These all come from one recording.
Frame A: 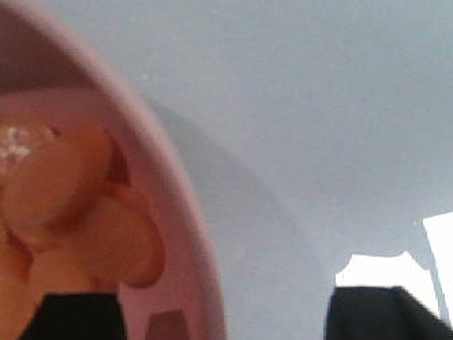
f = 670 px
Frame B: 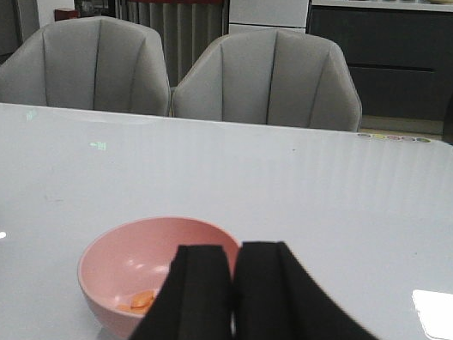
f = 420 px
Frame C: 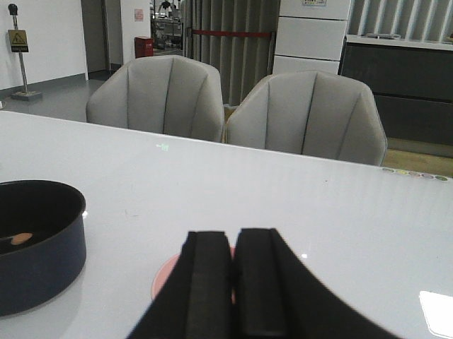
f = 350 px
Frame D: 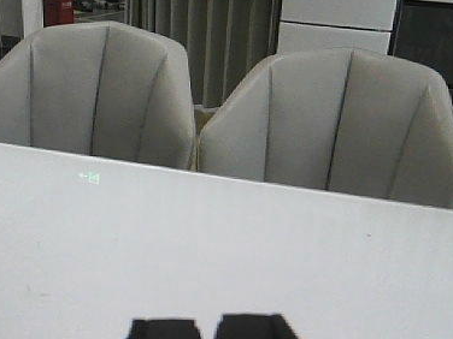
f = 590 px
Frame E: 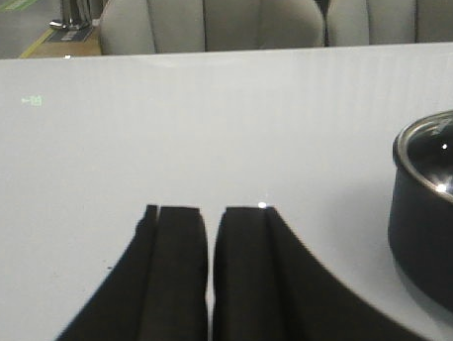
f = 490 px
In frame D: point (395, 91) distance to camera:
44.3 inches
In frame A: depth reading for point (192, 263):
6.1 inches
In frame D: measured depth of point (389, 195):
44.0 inches
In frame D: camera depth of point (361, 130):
45.1 inches
